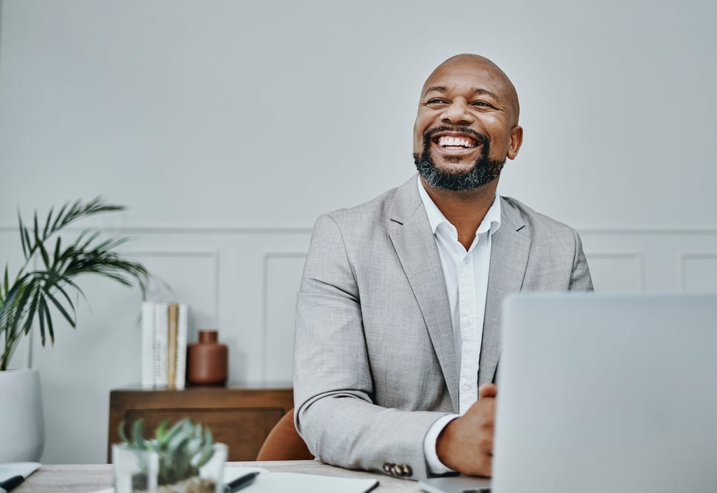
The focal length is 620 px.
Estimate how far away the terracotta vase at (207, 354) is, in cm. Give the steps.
Edge pixels: (207, 329), (207, 386)
True span ≈ 21.6 cm
Apparent span = 386 - 329 = 57 px
Distance from the camera = focal length * true span / apparent span = 620 * 21.6 / 57 = 234.9 cm
